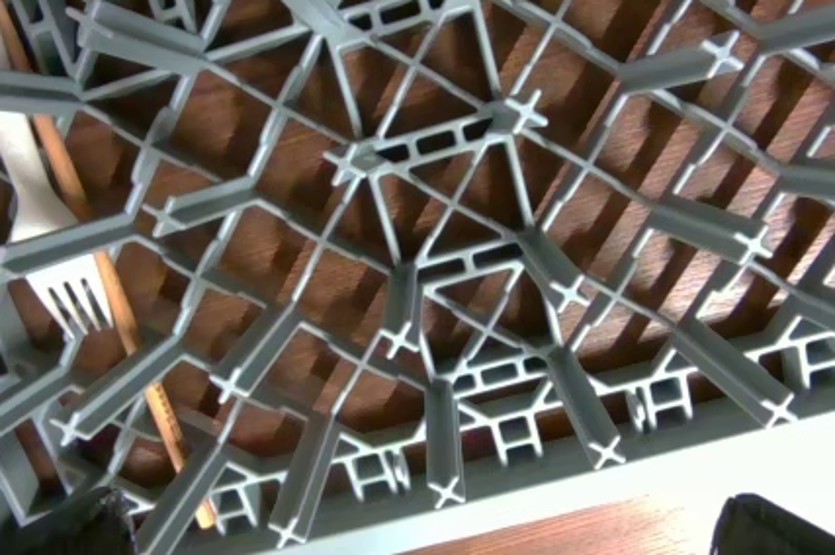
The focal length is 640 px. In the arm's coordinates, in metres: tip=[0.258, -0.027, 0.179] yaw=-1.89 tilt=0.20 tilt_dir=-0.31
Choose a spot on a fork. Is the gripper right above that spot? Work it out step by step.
Fork: at (67, 284)
Going straight down, the gripper lands at: (428, 290)
Error right in the picture ~ -0.142 m
Error up in the picture ~ 0.002 m
Picture right, in the arm's axes = (cos(yaw), sin(yaw)) = (cos(-1.89), sin(-1.89)) = (-0.314, -0.949)
Picture up, in the arm's axes = (-sin(yaw), cos(yaw)) = (0.949, -0.314)
Move = error right * picture right + error up * picture up = -0.142 * (-0.314, -0.949) + 0.002 * (0.949, -0.314) = (0.046, 0.134) m
New position = tip + move = (0.258, -0.027) + (0.046, 0.134) = (0.304, 0.107) m
Length of the move = sqrt(0.046**2 + 0.134**2) = 0.142 m
Lined up (within 0.02 m)? 0.142 >= 0.02, so no
